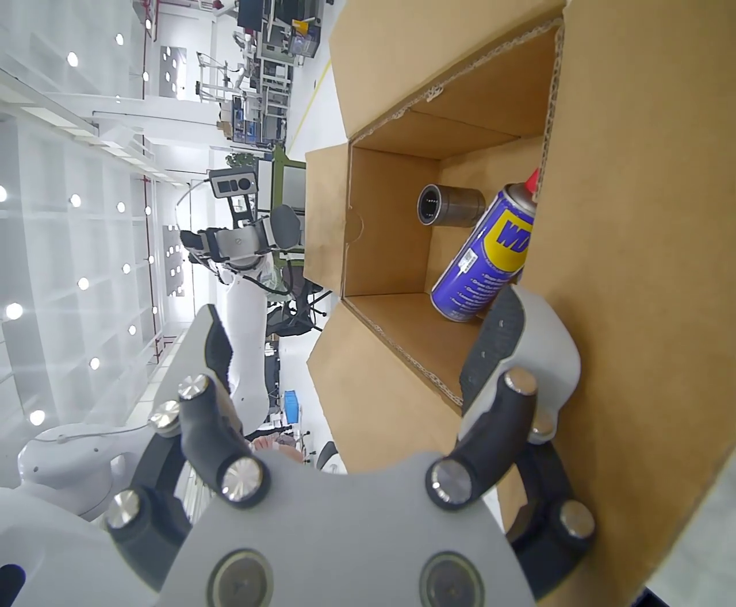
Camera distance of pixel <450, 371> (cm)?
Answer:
approximately 24.1 centimetres
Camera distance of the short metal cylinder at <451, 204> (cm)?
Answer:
approximately 33.1 centimetres
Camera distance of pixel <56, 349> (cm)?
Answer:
approximately 383.1 centimetres
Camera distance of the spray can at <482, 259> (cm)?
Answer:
approximately 28.2 centimetres
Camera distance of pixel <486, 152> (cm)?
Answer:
approximately 34.3 centimetres
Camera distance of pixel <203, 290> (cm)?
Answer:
approximately 643.6 centimetres
